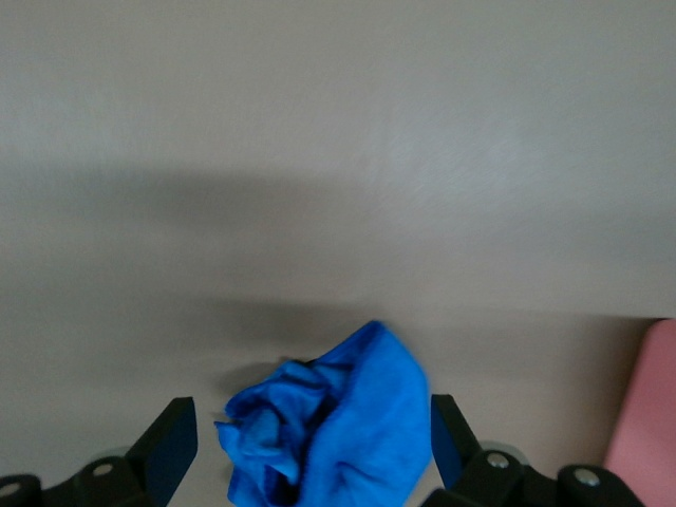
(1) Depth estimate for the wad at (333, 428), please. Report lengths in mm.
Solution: Close to 248 mm.
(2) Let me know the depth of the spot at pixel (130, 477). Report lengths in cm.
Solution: It's roughly 10.1 cm from the lens.
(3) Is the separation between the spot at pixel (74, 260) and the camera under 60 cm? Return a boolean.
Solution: True
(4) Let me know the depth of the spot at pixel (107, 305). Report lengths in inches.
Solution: 10.4 in.
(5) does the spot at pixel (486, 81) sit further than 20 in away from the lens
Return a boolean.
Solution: False
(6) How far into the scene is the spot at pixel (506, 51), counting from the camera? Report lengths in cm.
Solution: Somewhere near 23.8 cm.
